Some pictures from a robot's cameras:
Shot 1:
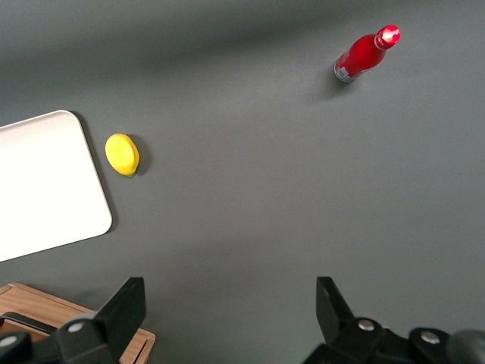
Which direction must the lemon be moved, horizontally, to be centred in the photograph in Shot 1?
right

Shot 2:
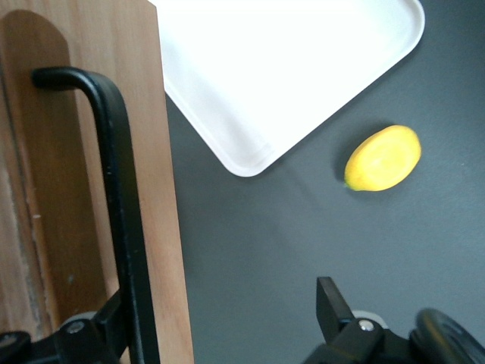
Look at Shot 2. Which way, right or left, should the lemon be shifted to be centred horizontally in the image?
left

